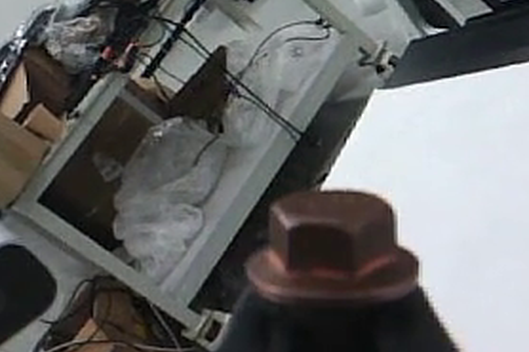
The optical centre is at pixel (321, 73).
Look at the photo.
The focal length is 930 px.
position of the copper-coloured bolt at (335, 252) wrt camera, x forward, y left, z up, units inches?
(3.9, 0.0, -0.8)
